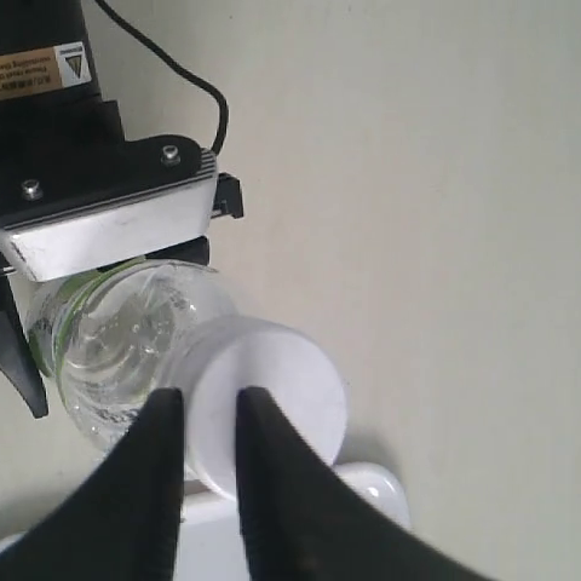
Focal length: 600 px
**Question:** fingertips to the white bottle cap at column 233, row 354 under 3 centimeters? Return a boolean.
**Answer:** True

